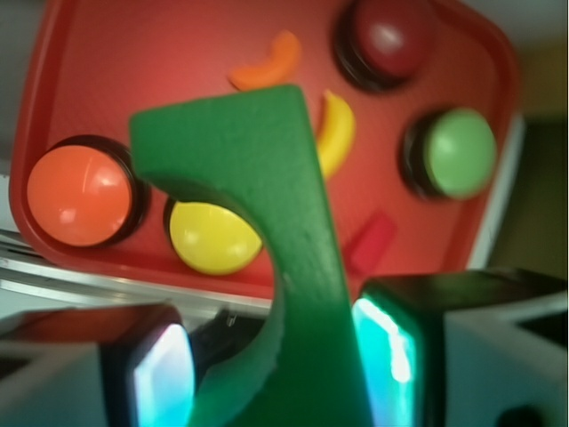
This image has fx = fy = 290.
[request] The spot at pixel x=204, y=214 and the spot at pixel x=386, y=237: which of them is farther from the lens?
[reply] The spot at pixel x=386, y=237
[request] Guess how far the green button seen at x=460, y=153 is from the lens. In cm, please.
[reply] 23.8cm
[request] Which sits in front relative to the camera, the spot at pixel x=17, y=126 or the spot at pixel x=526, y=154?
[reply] The spot at pixel x=17, y=126
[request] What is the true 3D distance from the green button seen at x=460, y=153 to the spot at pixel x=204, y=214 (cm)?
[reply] 21.4cm
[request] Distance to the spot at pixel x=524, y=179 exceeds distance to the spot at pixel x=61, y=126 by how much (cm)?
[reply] 7.8cm
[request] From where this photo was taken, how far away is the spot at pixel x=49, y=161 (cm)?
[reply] 18.9cm
